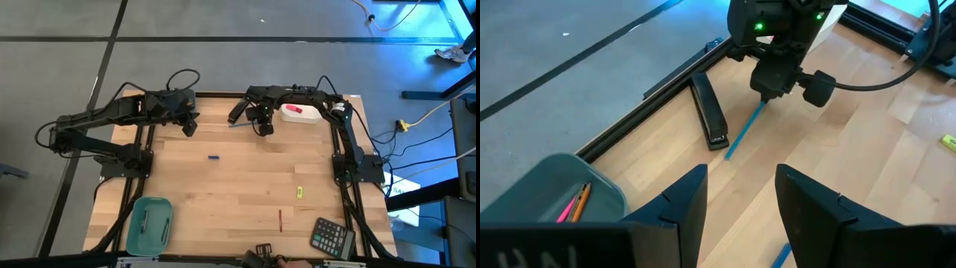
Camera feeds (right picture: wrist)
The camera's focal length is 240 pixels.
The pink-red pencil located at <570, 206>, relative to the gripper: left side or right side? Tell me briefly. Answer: From what I can see, left.
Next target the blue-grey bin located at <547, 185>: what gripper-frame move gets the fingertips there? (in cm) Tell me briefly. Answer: 25.6 cm left, 12.6 cm down and 19.7 cm forward, gripper frame.
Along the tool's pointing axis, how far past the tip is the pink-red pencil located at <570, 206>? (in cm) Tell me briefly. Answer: Still 20.4 cm.
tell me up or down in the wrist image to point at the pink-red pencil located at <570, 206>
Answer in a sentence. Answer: That's a move down.
